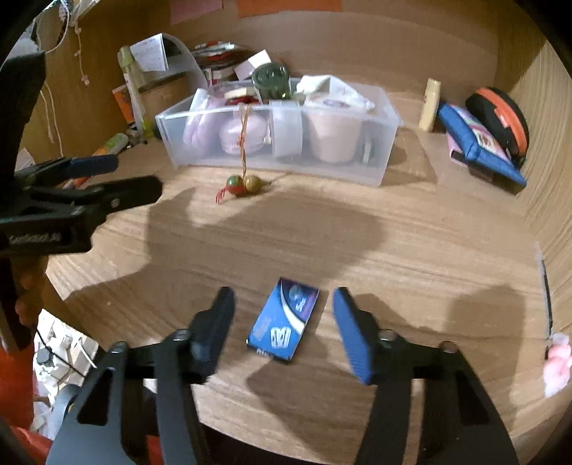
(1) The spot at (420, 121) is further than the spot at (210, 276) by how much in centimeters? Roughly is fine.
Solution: 16
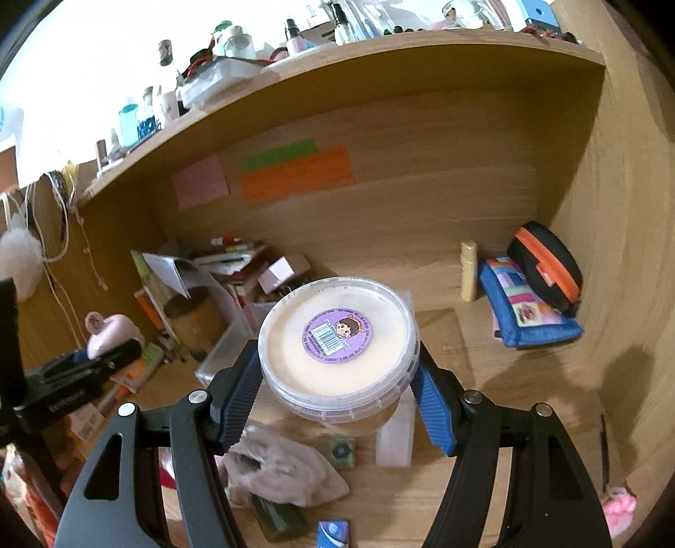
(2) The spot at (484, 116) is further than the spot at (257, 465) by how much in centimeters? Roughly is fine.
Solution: 12
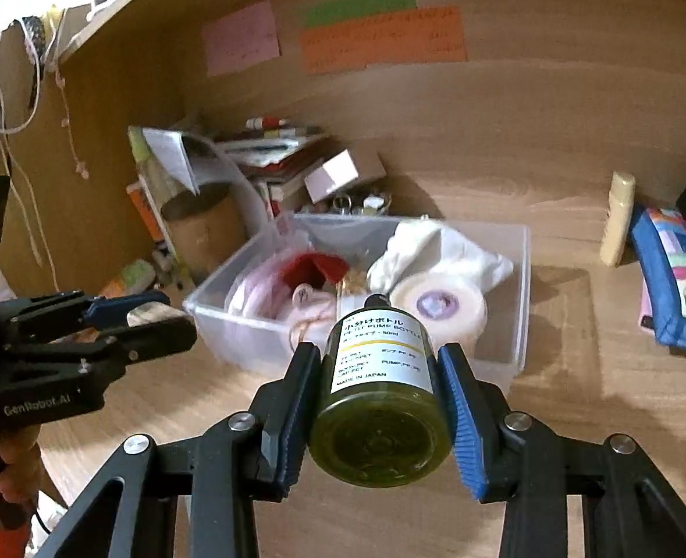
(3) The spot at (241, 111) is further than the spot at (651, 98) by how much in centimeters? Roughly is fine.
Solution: 26
